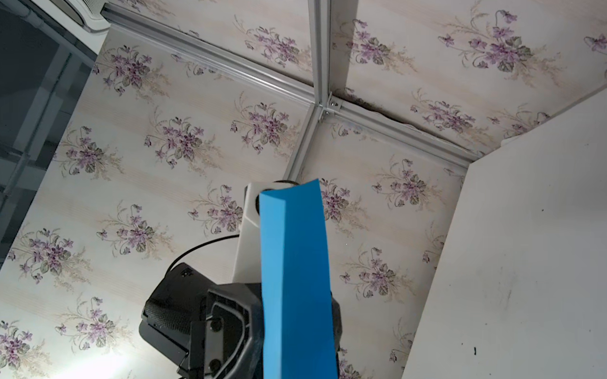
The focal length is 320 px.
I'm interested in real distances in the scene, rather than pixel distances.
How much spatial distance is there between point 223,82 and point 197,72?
6.9 centimetres

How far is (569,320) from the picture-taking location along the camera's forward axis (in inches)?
11.50

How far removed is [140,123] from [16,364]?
1.904 feet

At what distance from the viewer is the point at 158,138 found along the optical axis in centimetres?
83.6

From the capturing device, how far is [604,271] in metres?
0.27

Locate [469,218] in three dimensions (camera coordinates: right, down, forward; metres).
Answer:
(0.335, 0.055, 0.621)

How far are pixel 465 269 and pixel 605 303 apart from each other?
29.9cm

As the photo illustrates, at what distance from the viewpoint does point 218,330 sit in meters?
0.21

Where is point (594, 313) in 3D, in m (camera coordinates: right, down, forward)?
(0.267, 0.106, 0.268)

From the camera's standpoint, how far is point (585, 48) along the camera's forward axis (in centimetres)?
37.9

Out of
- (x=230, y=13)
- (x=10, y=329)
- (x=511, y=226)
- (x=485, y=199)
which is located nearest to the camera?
(x=511, y=226)

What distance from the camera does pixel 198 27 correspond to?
784mm

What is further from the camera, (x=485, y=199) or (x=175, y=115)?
(x=175, y=115)

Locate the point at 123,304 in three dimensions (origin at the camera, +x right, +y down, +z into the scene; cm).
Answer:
(-41.5, 25.4, 77.7)

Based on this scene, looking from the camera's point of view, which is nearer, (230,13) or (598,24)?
(598,24)

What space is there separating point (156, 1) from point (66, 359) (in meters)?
0.77

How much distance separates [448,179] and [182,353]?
696 millimetres

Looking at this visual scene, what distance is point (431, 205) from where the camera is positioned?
772mm

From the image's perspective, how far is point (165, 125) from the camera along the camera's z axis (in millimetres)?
840

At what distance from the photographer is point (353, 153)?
0.80m

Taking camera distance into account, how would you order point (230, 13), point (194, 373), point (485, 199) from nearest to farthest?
point (194, 373), point (485, 199), point (230, 13)

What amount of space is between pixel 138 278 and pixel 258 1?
619 millimetres

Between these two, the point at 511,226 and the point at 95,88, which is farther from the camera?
the point at 95,88
